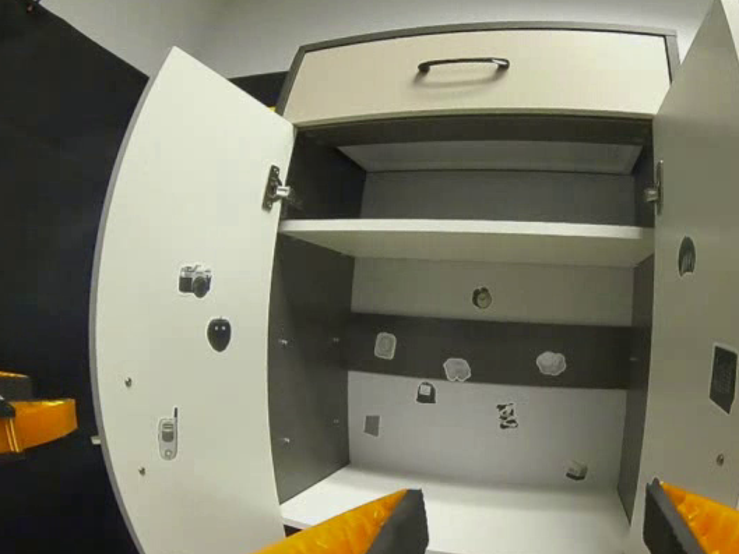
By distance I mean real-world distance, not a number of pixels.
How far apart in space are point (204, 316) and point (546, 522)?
540 millimetres

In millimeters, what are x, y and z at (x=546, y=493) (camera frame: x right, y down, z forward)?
(266, 413, 621)

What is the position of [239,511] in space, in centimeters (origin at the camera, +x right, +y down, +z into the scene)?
(-19.2, 31.6, 48.0)

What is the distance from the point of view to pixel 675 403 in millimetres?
287

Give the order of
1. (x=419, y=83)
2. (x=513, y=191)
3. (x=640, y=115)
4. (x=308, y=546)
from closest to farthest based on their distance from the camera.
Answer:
(x=308, y=546) < (x=640, y=115) < (x=419, y=83) < (x=513, y=191)

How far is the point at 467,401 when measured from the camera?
29.18 inches

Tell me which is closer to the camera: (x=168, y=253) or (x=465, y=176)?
(x=168, y=253)

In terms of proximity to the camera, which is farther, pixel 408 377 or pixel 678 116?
pixel 408 377

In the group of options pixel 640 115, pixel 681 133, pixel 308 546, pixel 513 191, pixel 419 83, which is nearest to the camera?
pixel 308 546

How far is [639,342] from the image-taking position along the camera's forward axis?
53.4 centimetres

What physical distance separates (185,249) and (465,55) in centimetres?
42.7

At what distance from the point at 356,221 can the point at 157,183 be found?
0.258 meters

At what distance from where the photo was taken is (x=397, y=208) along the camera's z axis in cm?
81.8

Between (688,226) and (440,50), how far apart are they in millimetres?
415

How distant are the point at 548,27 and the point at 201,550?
861 millimetres

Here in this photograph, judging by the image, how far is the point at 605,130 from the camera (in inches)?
18.59

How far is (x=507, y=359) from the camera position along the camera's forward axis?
72.6 cm

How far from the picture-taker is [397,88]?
529 mm

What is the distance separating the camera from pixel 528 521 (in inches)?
20.48

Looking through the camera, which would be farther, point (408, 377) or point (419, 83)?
point (408, 377)

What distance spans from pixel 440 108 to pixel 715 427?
476mm

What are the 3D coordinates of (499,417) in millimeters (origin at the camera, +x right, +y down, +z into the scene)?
(214, 280, 718)

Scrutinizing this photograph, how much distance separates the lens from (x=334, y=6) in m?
1.423
